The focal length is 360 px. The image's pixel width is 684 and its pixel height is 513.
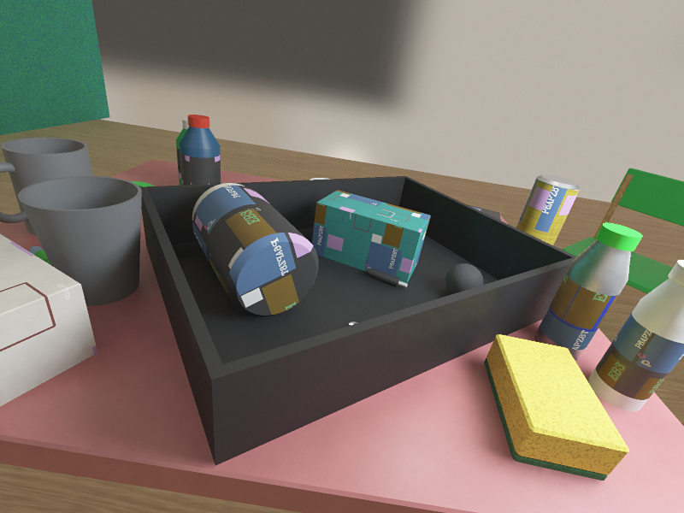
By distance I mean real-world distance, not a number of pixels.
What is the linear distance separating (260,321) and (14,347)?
172 millimetres

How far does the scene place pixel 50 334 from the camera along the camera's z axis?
244 millimetres

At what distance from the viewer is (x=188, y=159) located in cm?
52.3

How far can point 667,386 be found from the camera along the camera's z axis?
1673mm

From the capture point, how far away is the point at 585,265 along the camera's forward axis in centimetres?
32.3

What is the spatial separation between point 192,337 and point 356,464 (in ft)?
0.439

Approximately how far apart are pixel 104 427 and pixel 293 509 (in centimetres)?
13.2

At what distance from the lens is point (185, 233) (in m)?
0.442

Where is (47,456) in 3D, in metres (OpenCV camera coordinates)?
(-0.182, 0.124, 0.221)

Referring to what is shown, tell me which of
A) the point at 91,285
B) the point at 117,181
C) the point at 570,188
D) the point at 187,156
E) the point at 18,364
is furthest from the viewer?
the point at 187,156

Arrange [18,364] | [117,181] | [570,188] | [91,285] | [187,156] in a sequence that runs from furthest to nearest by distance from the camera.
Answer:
[187,156] → [570,188] → [117,181] → [91,285] → [18,364]

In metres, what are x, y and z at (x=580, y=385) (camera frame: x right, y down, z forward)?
(0.186, 0.100, 0.277)

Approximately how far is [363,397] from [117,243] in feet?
0.804

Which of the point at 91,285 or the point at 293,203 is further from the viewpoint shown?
the point at 293,203

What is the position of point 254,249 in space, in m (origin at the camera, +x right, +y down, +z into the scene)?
(-0.073, -0.006, 0.297)

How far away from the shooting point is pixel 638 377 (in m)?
0.293

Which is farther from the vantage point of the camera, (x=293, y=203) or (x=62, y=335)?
(x=293, y=203)

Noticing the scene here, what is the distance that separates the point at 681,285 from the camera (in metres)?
0.265

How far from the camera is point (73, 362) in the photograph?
26.6 centimetres

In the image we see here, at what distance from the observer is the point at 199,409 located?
24.2cm

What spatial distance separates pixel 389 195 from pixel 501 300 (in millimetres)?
311

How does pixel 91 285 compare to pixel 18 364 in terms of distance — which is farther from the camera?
pixel 91 285

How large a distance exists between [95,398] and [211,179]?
37.0 centimetres
